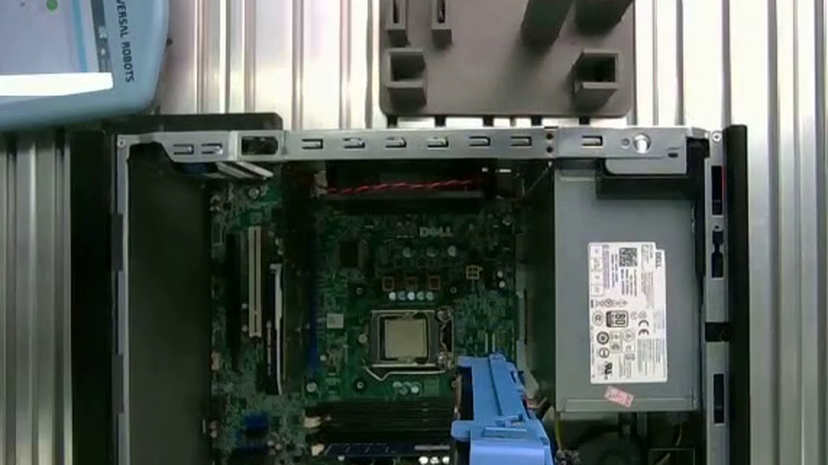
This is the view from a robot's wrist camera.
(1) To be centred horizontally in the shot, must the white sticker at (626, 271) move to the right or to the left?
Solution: left
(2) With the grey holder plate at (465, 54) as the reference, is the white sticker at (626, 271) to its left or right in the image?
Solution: right
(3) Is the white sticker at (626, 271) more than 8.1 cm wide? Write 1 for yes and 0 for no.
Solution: 0
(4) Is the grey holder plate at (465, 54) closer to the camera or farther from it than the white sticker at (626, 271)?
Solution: farther
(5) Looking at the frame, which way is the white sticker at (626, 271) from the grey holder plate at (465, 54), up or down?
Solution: down
